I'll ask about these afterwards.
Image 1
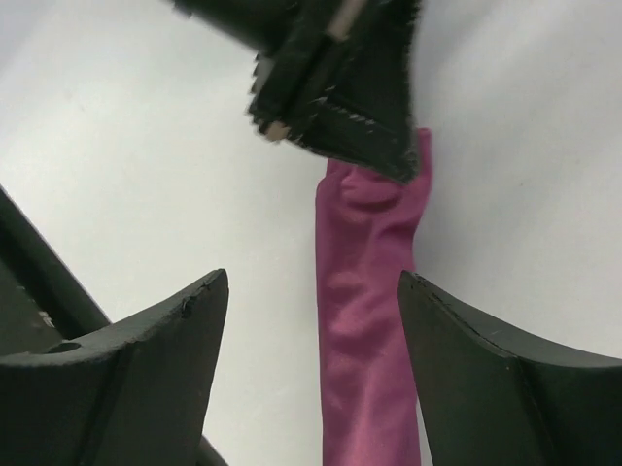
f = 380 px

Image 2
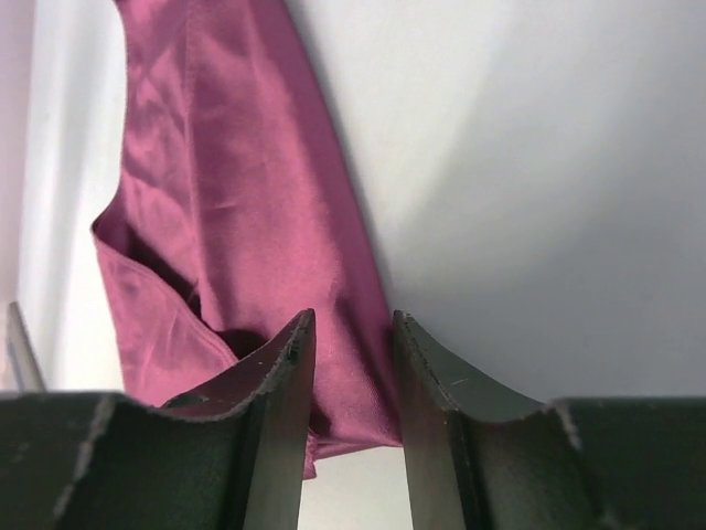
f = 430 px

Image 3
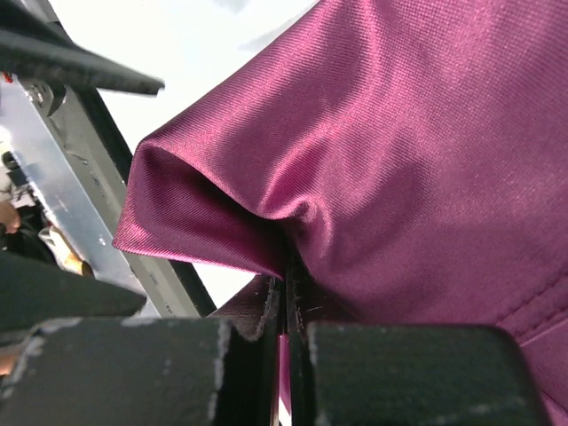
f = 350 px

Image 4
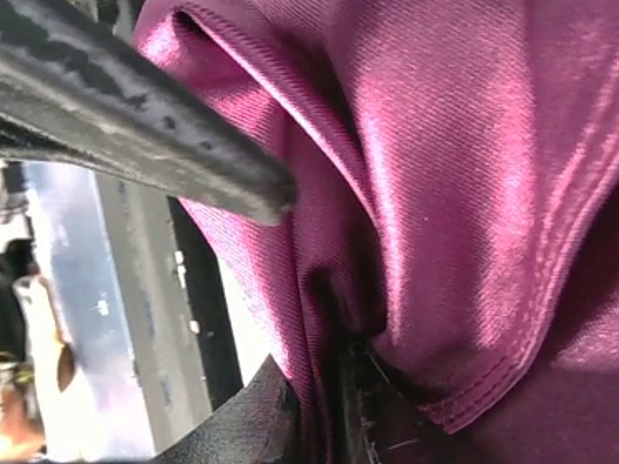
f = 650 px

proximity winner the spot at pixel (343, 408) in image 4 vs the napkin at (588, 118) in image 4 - The napkin at (588, 118) in image 4
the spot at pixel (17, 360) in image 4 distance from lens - 37.3 inches
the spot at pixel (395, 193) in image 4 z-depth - 4.2 inches
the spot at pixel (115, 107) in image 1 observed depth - 11.4 inches
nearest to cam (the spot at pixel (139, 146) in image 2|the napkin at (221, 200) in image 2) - The napkin at (221, 200) in image 2
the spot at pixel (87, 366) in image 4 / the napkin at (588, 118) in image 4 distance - 21.4 inches
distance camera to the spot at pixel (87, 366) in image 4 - 22.2 inches
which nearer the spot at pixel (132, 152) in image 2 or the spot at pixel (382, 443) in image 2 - The spot at pixel (382, 443) in image 2
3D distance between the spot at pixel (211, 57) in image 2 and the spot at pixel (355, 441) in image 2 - 7.0 inches
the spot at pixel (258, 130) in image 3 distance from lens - 4.1 inches
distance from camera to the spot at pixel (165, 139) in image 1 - 11.2 inches
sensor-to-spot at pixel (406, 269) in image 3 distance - 4.2 inches
